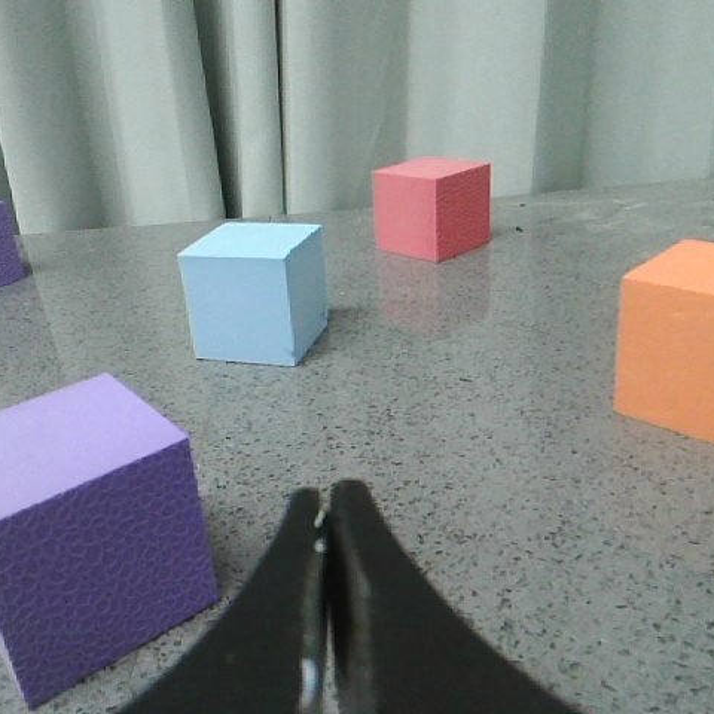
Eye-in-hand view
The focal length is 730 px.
To push the block at 708,368 away from the purple cube at 67,490, which side of the block at 708,368 does my hand go on, left or right, from the camera's view?
1. right
2. left
Answer: 2
Does the purple cube at 67,490 fall short of being as close to the camera as the block at 708,368?
1. yes
2. no
Answer: 2
To narrow the gap between the purple cube at 67,490 and the block at 708,368 by nudging only the block at 708,368, which side of the block at 708,368 do you touch, left or right, in the camera's view?
1. left
2. right
Answer: 2
If the only one of the purple cube at 67,490 and the block at 708,368 left unmoved is the one nearest the lens, is the purple cube at 67,490 left unmoved?
1. yes
2. no
Answer: 1
